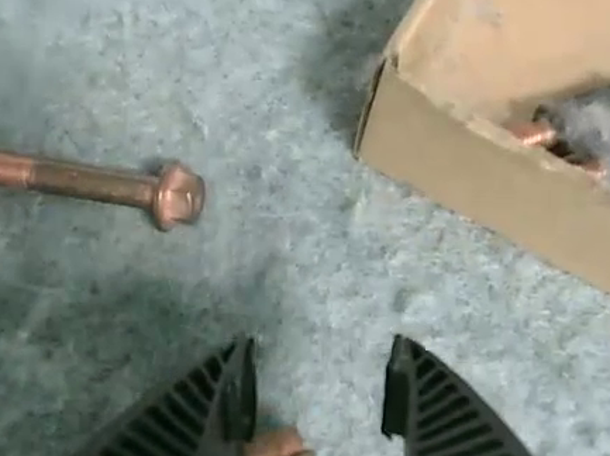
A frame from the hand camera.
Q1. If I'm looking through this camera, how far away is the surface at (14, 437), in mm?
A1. 154 mm

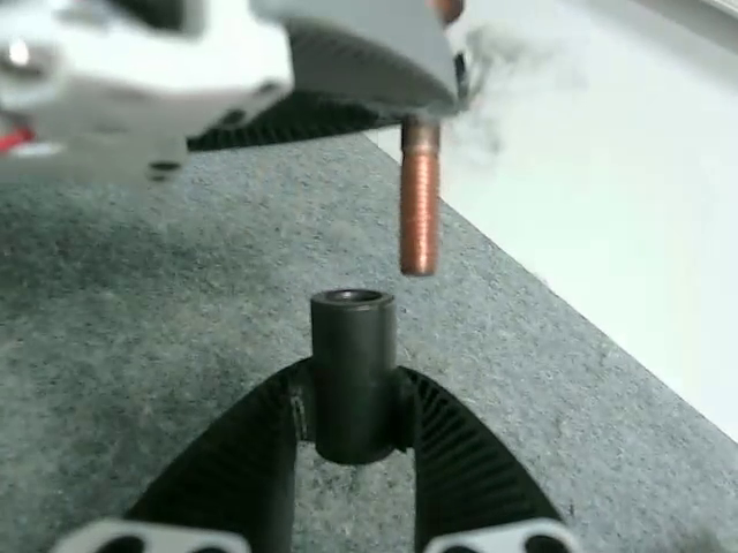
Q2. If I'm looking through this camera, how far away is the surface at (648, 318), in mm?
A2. 426 mm

